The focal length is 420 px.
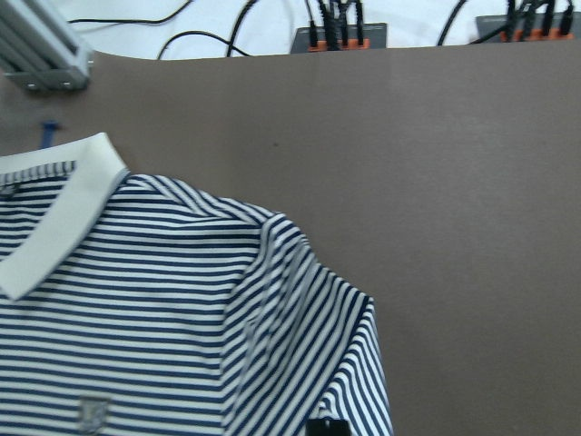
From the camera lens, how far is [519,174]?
0.251 m

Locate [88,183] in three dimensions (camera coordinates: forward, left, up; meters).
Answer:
(0.294, 0.142, 0.024)

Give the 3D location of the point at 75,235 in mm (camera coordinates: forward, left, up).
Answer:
(281, 144, -13)

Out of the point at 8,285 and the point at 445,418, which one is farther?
the point at 8,285

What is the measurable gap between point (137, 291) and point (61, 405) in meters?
0.077

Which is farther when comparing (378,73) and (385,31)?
(385,31)

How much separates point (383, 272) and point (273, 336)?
0.073m

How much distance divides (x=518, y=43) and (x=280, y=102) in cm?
16.7

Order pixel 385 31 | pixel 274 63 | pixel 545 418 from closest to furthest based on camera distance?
pixel 545 418, pixel 274 63, pixel 385 31

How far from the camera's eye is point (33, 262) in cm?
28.0

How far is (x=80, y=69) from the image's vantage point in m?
0.320

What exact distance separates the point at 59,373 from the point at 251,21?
403 millimetres

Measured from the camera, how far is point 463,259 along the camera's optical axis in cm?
24.0

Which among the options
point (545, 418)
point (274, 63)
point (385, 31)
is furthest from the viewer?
point (385, 31)

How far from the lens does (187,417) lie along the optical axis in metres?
0.230

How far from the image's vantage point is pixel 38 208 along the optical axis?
0.999ft

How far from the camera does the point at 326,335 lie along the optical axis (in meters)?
0.229

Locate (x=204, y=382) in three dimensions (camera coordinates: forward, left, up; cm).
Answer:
(23.5, 4.9, -9.3)

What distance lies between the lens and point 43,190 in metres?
0.306

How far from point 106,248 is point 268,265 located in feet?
0.379

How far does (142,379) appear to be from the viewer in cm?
24.4

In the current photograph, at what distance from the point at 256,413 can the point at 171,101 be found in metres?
0.228
